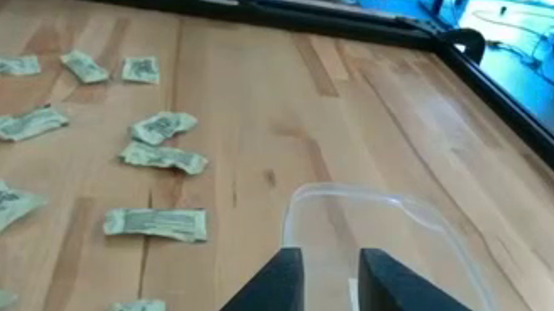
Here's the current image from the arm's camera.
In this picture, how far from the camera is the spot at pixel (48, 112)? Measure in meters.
Approx. 0.420 m

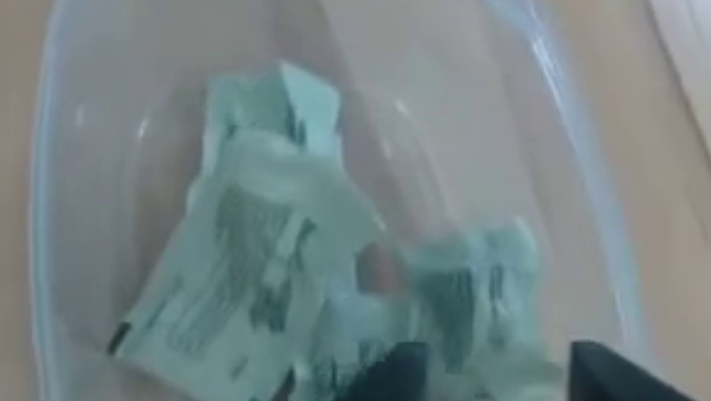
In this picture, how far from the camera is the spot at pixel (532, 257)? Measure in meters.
Approx. 0.165 m

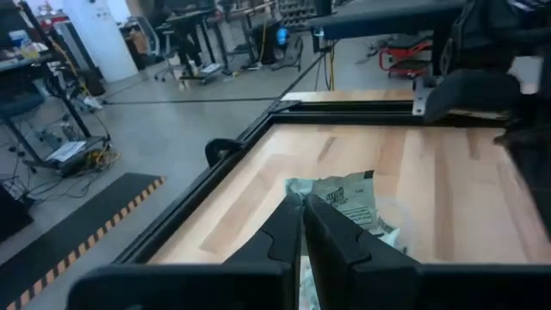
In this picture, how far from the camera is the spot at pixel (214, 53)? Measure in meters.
Approx. 4.640 m

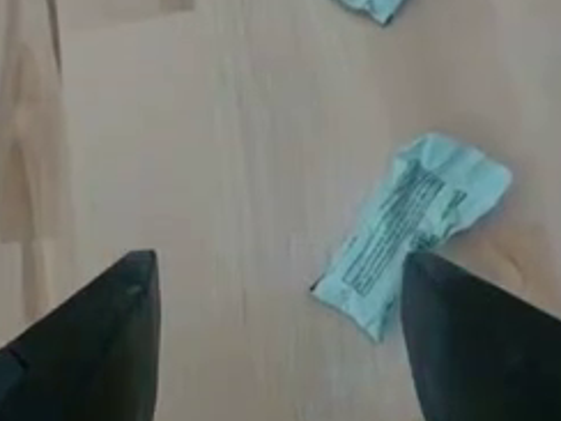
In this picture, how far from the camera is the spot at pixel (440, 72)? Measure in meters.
Approx. 0.220 m

